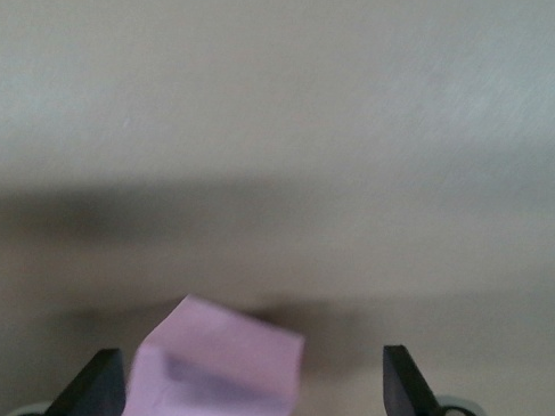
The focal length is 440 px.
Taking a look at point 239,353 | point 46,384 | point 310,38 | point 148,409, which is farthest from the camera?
point 46,384

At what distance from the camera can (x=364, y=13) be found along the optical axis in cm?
19.9

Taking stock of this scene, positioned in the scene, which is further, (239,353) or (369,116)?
(369,116)

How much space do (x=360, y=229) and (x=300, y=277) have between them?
0.038m

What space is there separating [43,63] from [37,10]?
0.025m

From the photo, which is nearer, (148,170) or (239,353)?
(239,353)

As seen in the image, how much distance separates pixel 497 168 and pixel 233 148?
125 millimetres

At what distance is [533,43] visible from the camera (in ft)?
0.636

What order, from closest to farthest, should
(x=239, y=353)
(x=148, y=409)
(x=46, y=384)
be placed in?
1. (x=148, y=409)
2. (x=239, y=353)
3. (x=46, y=384)

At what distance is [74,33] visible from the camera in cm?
21.3

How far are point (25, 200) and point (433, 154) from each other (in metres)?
0.205

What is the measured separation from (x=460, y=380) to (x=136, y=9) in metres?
0.240

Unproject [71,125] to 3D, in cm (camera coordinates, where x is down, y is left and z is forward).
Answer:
(-4.1, 10.3, 22.0)

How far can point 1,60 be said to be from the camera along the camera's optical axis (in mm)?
218

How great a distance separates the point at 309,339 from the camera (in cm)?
22.2

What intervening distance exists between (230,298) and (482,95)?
155 mm

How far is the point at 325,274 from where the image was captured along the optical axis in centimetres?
21.7

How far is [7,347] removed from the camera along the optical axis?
0.238 m

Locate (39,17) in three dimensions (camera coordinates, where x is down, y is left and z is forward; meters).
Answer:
(-0.094, 0.117, 0.214)

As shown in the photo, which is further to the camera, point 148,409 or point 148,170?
point 148,170

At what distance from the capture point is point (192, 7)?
0.207 metres

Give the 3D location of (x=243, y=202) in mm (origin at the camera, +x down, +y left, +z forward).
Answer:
(-3, 17, 217)

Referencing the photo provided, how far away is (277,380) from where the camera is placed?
0.173 m
